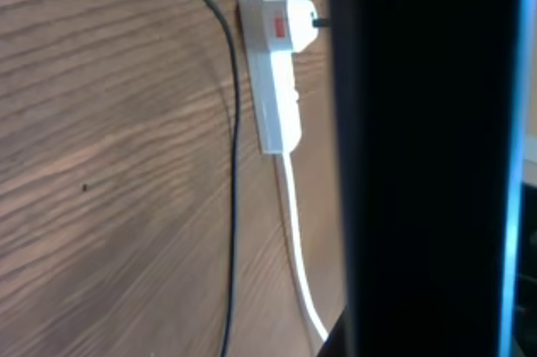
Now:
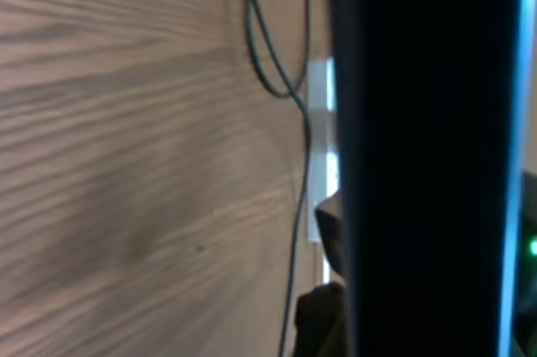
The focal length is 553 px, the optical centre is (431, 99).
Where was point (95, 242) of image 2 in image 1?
out of view
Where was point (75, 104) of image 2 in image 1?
out of view
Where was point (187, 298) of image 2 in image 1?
[75, 250]
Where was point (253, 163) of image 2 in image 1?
[160, 71]
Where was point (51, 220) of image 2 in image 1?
out of view
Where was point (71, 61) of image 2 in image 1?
out of view
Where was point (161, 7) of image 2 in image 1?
out of view
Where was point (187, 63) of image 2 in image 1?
out of view
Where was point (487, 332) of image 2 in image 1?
on the gripper
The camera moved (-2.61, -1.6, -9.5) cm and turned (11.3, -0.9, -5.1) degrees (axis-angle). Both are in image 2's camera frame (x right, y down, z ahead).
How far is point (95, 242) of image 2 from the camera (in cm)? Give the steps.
In image 1: out of view, so can't triangulate
Estimated depth ≈ 27.0 cm
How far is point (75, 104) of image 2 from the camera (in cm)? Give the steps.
In image 1: out of view, so can't triangulate
Estimated depth ≈ 25.5 cm
